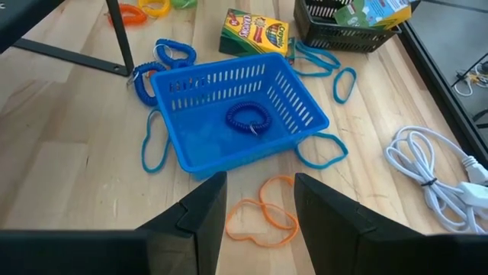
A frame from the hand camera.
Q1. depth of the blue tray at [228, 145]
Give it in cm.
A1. 27.8 centimeters.

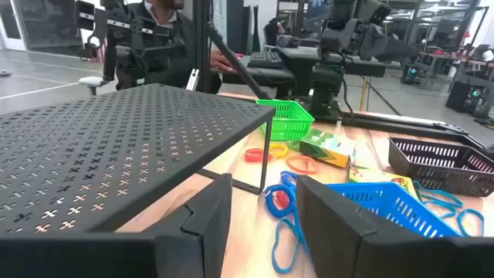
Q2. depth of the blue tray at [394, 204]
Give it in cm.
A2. 32.6 centimeters.

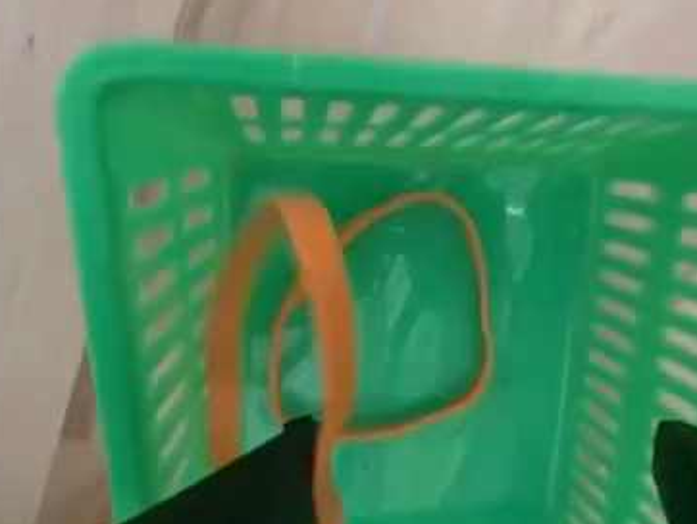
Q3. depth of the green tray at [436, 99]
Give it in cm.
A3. 8.6 centimeters.

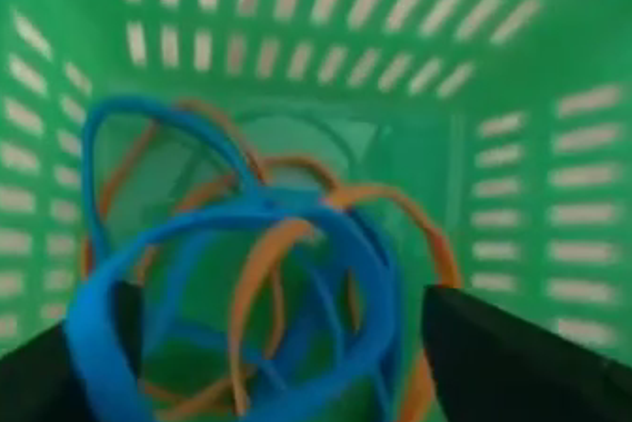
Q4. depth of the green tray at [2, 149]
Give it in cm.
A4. 9.7 centimeters.

